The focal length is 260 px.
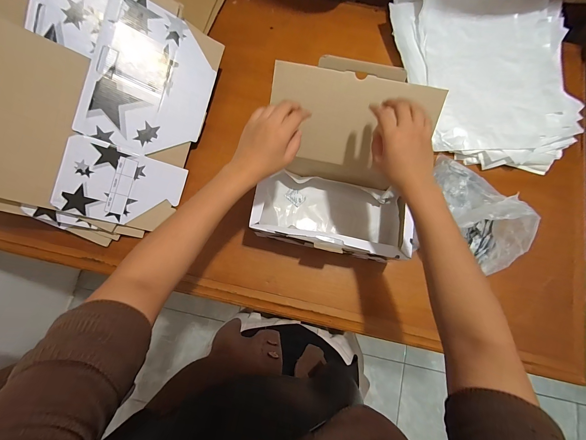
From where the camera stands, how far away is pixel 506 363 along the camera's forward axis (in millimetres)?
249

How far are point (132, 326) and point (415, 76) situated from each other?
703 mm

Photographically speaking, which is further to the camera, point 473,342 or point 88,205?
point 88,205

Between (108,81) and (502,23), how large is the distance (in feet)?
2.85

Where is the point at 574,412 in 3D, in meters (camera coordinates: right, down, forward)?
(1.228, 0.837, 1.116)

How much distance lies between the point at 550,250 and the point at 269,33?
79.7cm

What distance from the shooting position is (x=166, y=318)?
1.19m

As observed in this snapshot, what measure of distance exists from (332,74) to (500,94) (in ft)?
1.45

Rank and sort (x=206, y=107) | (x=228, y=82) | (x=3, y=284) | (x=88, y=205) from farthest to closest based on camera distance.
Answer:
(x=3, y=284)
(x=228, y=82)
(x=206, y=107)
(x=88, y=205)

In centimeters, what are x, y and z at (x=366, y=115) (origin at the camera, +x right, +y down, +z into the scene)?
(12.3, -17.4, 42.8)

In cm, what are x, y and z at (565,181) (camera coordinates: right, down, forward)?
(63.5, -8.9, 59.7)

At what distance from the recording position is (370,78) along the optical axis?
410 millimetres

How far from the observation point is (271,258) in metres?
0.53

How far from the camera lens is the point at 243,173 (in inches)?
13.62

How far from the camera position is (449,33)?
0.60m

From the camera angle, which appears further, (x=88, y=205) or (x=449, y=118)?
(x=449, y=118)

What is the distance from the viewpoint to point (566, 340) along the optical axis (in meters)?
0.50

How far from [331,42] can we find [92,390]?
75.4cm

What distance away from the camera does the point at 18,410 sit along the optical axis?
0.16 meters

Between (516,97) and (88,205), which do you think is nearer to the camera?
(88,205)

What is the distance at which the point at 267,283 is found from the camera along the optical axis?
51.9 centimetres

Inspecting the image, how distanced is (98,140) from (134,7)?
250mm

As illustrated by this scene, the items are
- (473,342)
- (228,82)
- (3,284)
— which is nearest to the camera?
(473,342)
